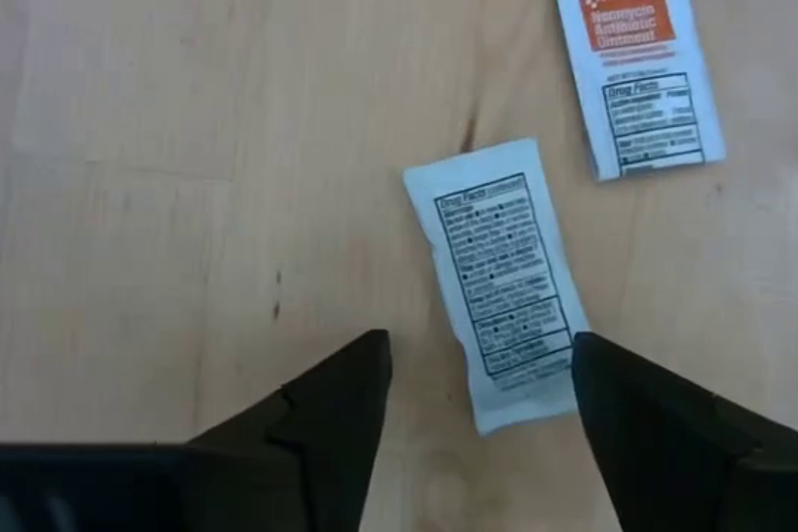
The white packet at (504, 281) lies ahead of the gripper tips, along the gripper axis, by 0.6 cm.
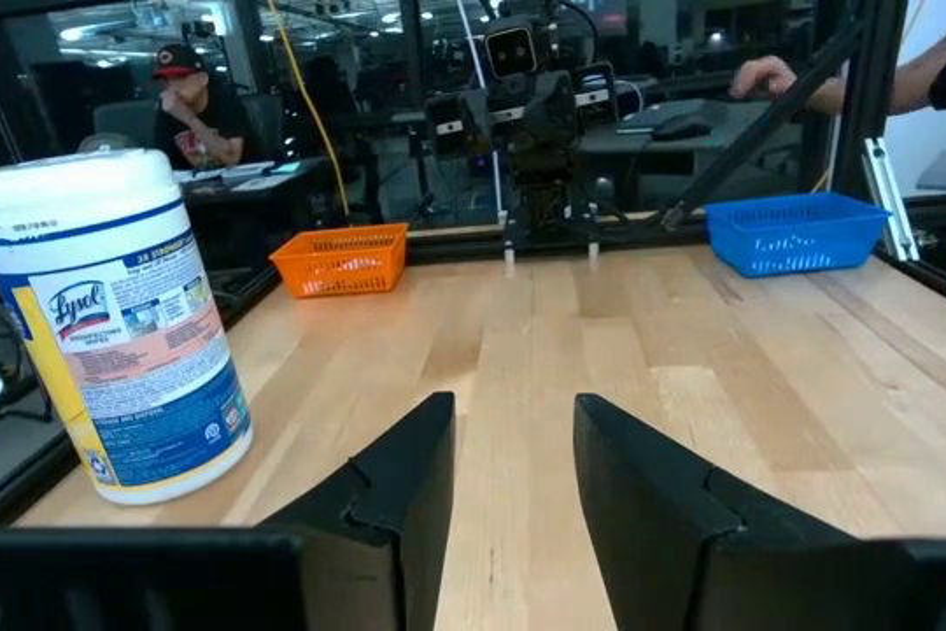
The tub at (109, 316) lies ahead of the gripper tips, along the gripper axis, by 20.2 cm.
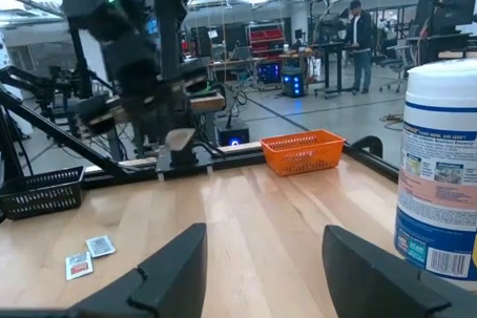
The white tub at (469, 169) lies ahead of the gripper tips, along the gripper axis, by 18.2 cm.
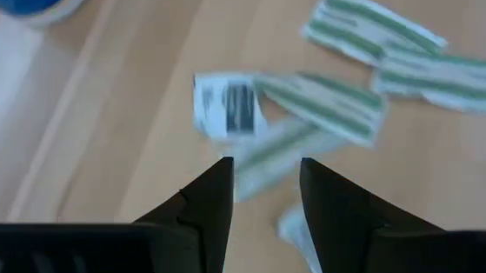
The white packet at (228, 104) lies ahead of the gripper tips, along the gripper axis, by 10.0 cm.
